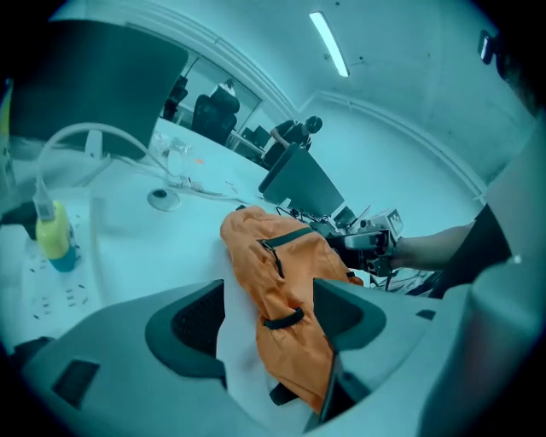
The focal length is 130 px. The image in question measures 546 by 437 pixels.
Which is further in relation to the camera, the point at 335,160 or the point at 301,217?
the point at 335,160

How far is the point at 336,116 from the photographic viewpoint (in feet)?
7.662

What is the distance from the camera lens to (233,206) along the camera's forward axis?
34.8 cm

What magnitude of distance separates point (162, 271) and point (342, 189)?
267.4cm

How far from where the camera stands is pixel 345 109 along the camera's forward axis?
2199mm

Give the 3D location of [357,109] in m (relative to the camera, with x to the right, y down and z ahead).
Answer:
(1.840, -2.351, 1.983)

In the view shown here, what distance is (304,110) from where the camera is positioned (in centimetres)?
287.2

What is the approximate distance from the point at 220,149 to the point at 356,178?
7.748 ft

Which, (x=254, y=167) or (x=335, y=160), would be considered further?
(x=335, y=160)

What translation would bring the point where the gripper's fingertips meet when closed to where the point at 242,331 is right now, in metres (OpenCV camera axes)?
(-0.050, 0.104, 0.032)

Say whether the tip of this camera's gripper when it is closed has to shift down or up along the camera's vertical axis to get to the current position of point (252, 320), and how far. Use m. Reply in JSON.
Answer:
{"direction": "down", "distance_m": 0.101}

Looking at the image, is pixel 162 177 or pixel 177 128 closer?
pixel 162 177

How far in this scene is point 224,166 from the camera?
52.3 centimetres

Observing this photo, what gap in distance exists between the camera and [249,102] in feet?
8.539

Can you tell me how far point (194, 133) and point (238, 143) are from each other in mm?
2296

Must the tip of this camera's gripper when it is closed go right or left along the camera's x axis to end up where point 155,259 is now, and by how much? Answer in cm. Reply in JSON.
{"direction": "left", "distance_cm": 16.9}

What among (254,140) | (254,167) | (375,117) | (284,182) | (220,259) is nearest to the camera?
(220,259)

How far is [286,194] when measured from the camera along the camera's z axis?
1.832 ft

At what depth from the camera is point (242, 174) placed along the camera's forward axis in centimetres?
60.1

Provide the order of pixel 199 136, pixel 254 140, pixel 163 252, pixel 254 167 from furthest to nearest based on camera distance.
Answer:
pixel 254 140, pixel 254 167, pixel 199 136, pixel 163 252

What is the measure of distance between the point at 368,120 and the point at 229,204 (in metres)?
3.268

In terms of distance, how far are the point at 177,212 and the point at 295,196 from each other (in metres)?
0.501

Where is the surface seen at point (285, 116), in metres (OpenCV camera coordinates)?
(0.358, -2.888, 3.090)

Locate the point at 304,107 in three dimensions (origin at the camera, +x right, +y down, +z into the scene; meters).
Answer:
(0.812, -2.781, 2.611)

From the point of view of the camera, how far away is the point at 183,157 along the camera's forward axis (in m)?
0.338

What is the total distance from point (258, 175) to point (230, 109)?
87.0 centimetres

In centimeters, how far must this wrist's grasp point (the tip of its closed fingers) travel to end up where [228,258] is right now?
14.5
